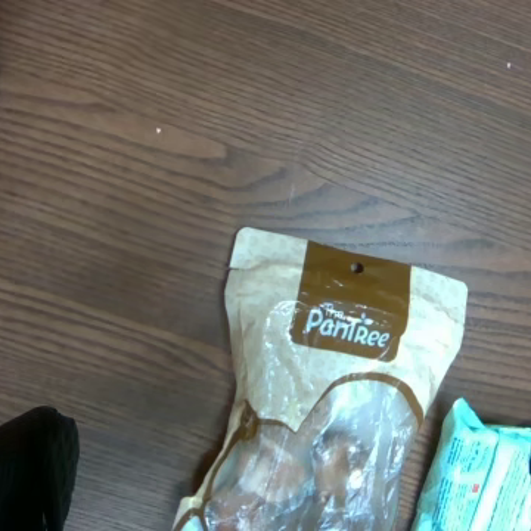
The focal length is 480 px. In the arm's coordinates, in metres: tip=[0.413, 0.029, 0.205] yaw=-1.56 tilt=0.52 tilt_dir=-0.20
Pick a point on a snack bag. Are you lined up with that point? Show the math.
Snack bag: pixel (348, 319)
Going straight down, the gripper lands at: (259, 340)
Offset right in the picture ≈ 0.053 m
Offset up in the picture ≈ 0.012 m
Picture right, in the arm's axes = (cos(yaw), sin(yaw)) = (cos(-1.56), sin(-1.56)) = (0.011, -1.000)
Picture up, in the arm's axes = (-sin(yaw), cos(yaw)) = (1.000, 0.011)
Move = offset right × picture right + offset up × picture up = 0.053 × (0.011, -1.000) + 0.012 × (1.000, 0.011) = (0.013, -0.053) m
Goal = tip + move = (0.413, 0.029) + (0.013, -0.053) = (0.426, -0.024) m
Length of the move = √(0.013² + (-0.053)²) = 0.055 m
Lined up (within 0.02 m)? 0.055 ≥ 0.02, so no
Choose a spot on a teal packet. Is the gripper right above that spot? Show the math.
Teal packet: pixel (480, 496)
Going straight down, the gripper lands at: (259, 340)
Offset right in the picture ≈ 0.135 m
Offset up in the picture ≈ -0.094 m
Picture right, in the arm's axes = (cos(yaw), sin(yaw)) = (cos(-1.56), sin(-1.56)) = (0.011, -1.000)
Picture up, in the arm's axes = (-sin(yaw), cos(yaw)) = (1.000, 0.011)
Move = offset right × picture right + offset up × picture up = 0.135 × (0.011, -1.000) + (-0.094) × (1.000, 0.011) = (-0.093, -0.136) m
Goal = tip + move = (0.413, 0.029) + (-0.093, -0.136) = (0.320, -0.107) m
Length of the move = √((-0.093)² + (-0.136)²) = 0.165 m
Lined up (within 0.02 m)? 0.165 ≥ 0.02, so no
